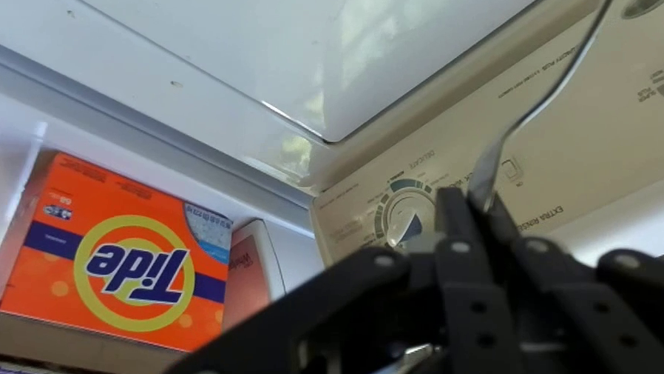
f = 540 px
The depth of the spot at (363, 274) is 0.115 metres.
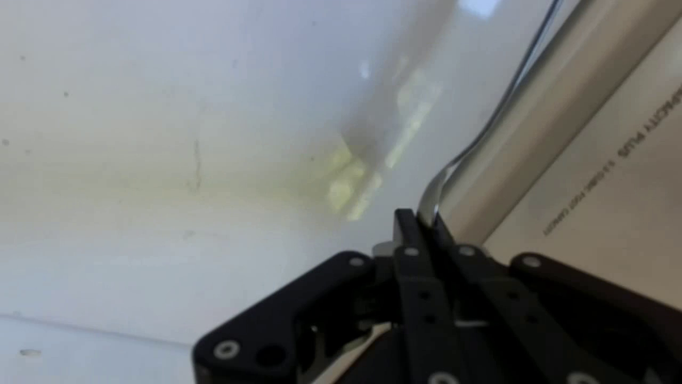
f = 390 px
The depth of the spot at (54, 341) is 0.238 metres.
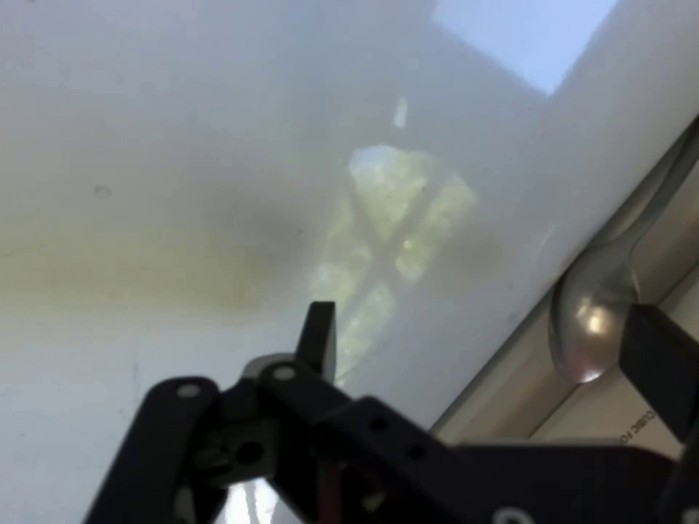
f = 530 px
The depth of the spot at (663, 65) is 0.153 metres.
